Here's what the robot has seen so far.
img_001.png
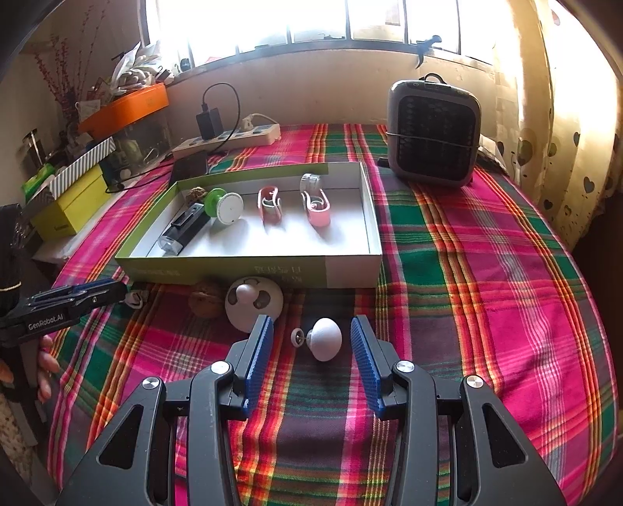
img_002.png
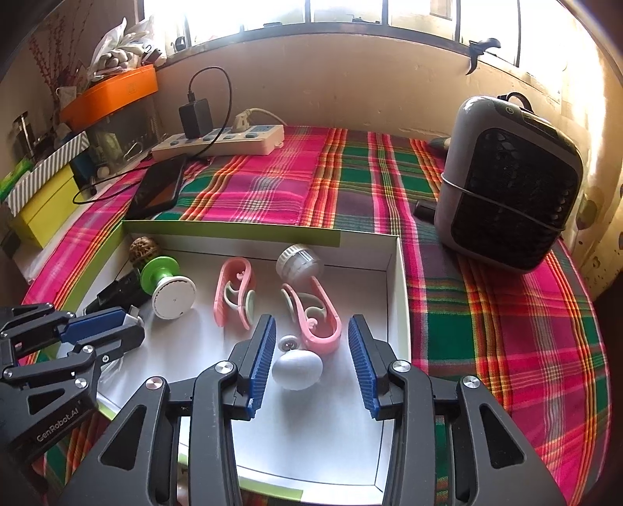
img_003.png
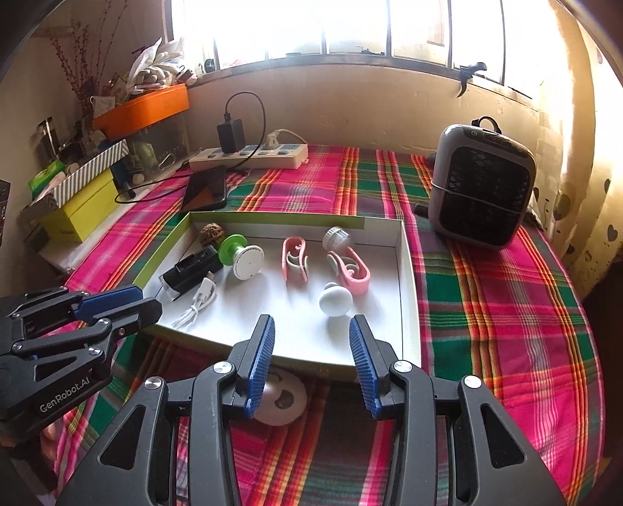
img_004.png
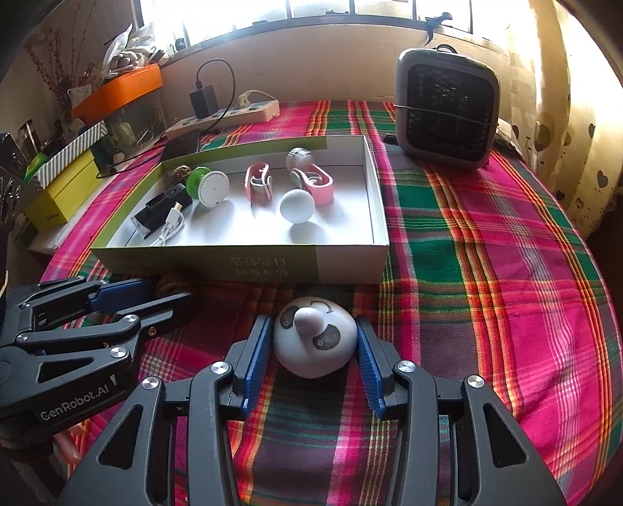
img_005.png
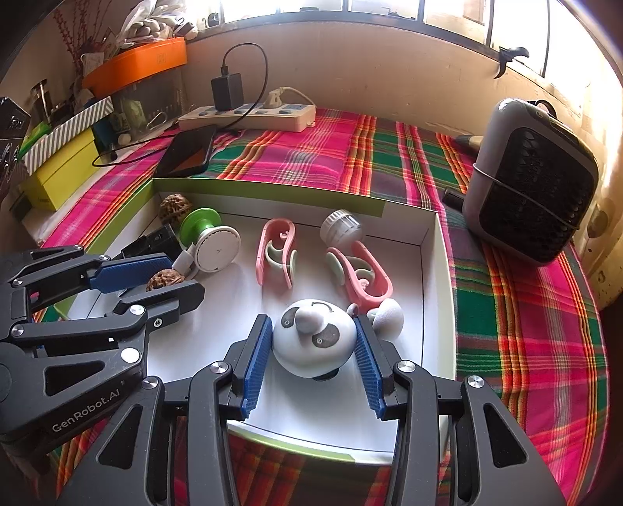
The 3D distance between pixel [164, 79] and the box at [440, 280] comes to 63 centimeters.
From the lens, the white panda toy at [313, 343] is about 10 centimeters away.
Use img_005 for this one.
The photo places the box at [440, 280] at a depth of 12 centimeters.
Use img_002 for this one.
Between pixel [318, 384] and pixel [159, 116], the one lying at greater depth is pixel [159, 116].
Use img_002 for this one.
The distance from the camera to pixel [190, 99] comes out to 31 centimeters.
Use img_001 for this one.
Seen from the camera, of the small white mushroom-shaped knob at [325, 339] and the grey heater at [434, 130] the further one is the grey heater.
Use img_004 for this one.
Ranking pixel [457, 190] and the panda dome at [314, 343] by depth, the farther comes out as pixel [457, 190].
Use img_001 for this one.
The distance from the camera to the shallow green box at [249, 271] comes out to 17 centimeters.
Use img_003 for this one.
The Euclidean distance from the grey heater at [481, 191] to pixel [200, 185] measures 41 centimeters.
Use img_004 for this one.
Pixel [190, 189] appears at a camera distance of 20 centimeters.
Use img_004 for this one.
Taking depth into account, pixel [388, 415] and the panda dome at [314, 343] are 5 centimeters apart.
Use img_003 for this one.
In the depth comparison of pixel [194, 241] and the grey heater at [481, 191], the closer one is the grey heater at [481, 191].
